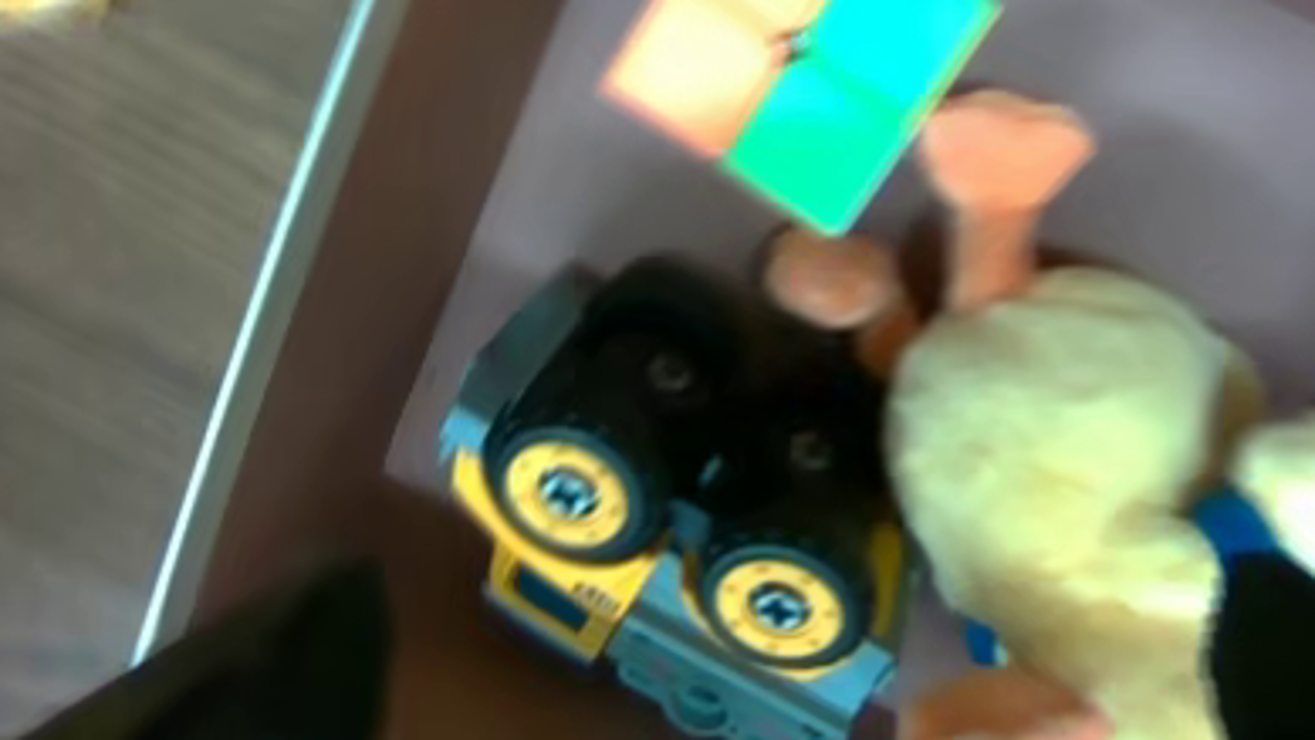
Quick check: width of the yellow-wheeled toy truck at [667, 417]?
A) 91 mm
B) 152 mm
C) 54 mm
D) 254 mm
A
Camera distance of the pale plush toy at [1073, 397]?
A) 189 mm
B) 131 mm
A
Find the distance between the multicoloured puzzle cube at [796, 52] and the camera.
A) 275 mm
B) 188 mm
C) 129 mm
D) 88 mm
B
Could you estimate how far the yellow-wheeled toy truck at [667, 417] is from the camera?
A) 37 mm
B) 65 mm
C) 201 mm
D) 114 mm
C
